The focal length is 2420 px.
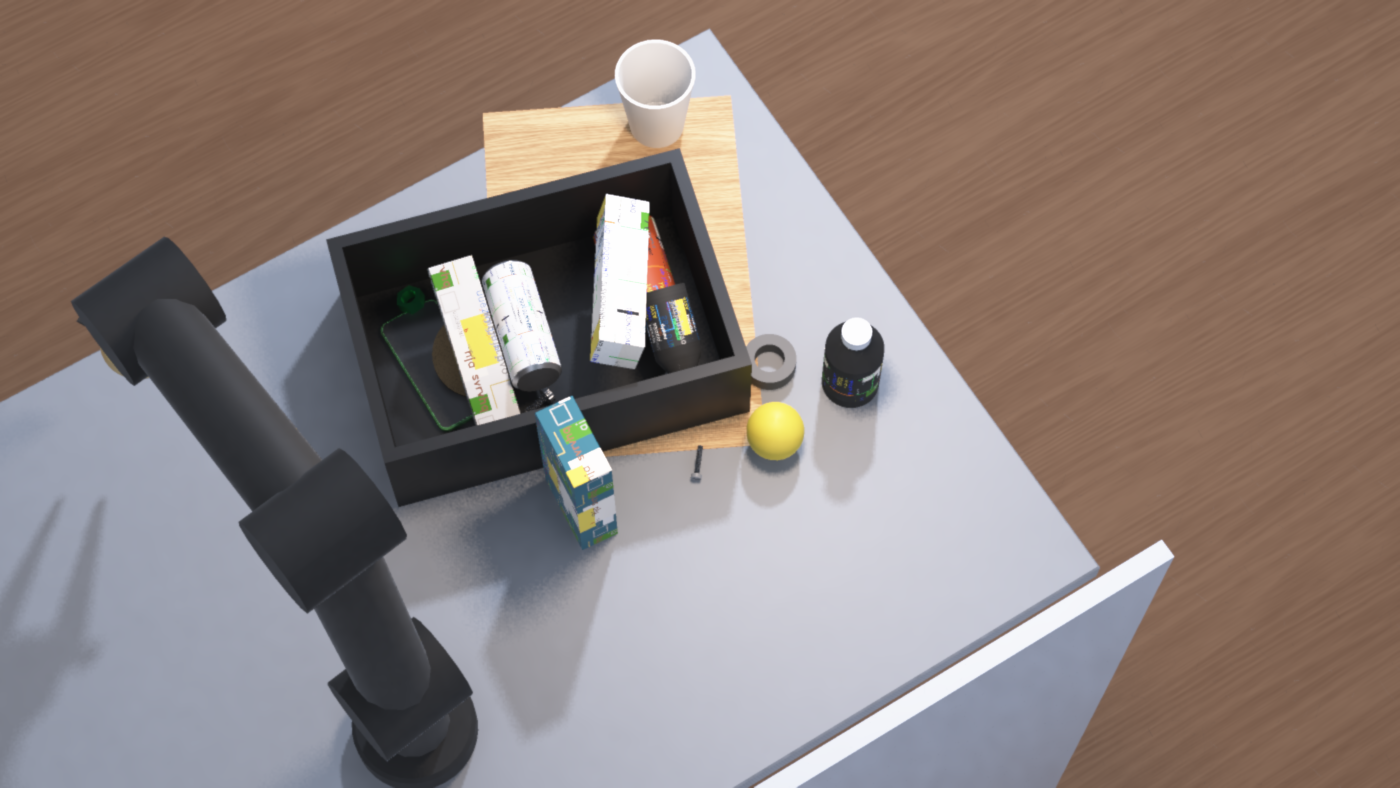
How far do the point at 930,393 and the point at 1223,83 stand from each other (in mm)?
1429

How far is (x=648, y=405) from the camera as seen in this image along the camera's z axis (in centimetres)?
245.3

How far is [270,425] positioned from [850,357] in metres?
0.681

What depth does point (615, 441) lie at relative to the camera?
251.2 cm

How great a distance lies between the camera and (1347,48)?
3795 mm

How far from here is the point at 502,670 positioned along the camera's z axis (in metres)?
2.431

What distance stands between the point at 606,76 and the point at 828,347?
1405 millimetres

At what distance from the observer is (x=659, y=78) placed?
265.8 centimetres

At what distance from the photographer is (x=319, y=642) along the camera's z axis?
244.4 cm

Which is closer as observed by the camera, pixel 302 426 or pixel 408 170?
pixel 302 426

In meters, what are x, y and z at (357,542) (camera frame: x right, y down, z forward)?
(-0.275, 0.119, 1.940)

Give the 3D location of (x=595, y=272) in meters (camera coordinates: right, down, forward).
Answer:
(-0.108, -0.125, 2.493)

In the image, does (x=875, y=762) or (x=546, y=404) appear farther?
(x=546, y=404)

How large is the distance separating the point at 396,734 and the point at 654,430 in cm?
45.9

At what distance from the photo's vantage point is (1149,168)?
3709 millimetres

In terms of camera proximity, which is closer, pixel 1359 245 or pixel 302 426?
pixel 302 426

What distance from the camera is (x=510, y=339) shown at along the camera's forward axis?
98.07 inches
